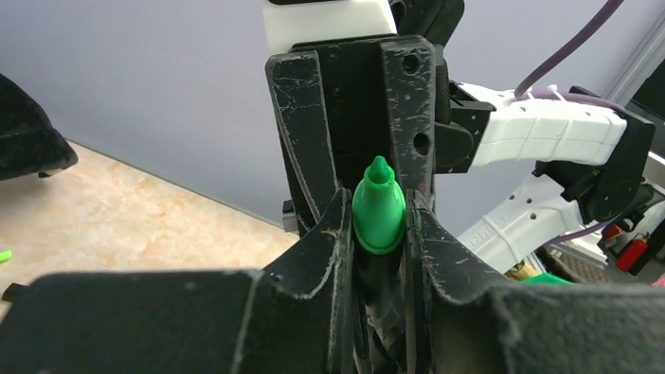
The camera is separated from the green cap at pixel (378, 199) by 4 in.
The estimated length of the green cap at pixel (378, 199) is 1 in.
